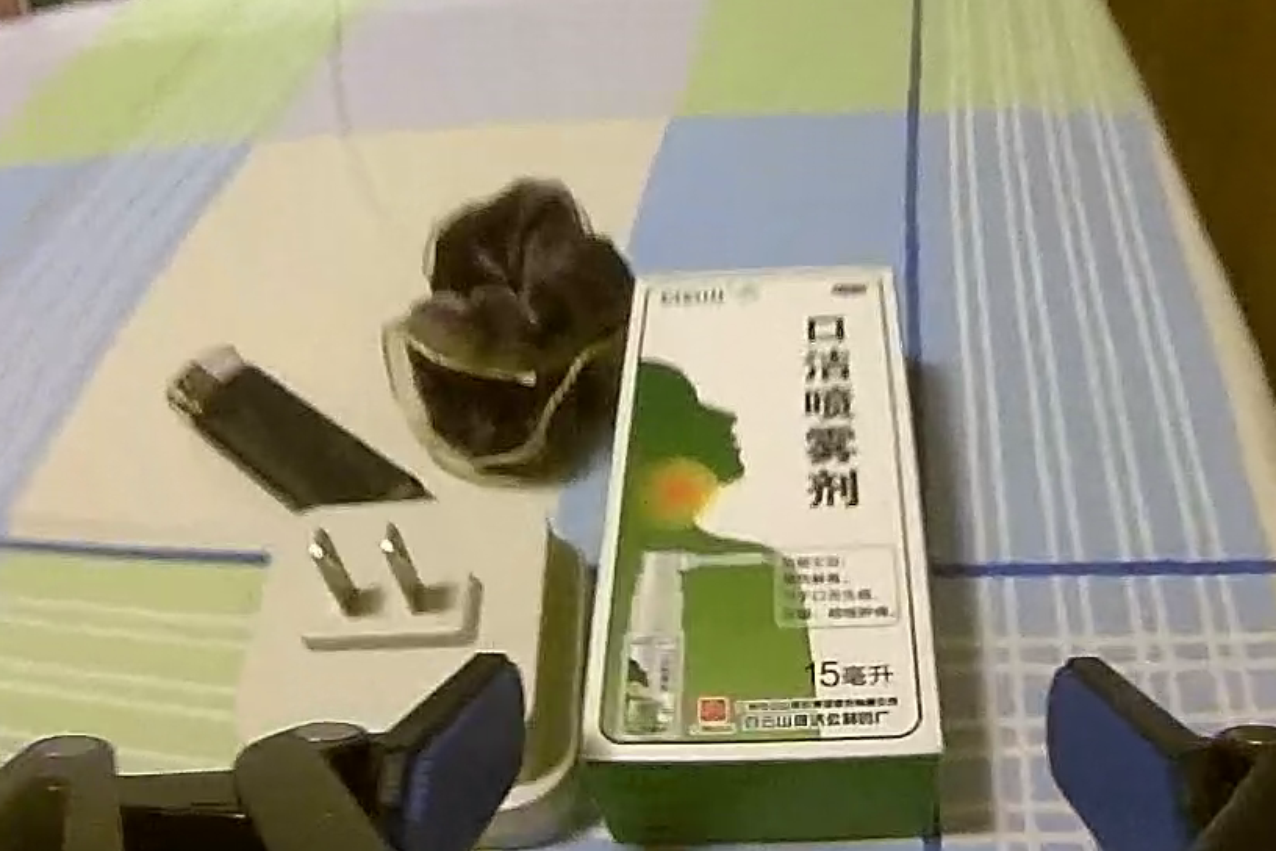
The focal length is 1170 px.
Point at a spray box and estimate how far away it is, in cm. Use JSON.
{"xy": [765, 624], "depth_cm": 18.7}
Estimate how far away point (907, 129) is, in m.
0.347
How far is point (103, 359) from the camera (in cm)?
29.0
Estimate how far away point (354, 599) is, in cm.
19.5
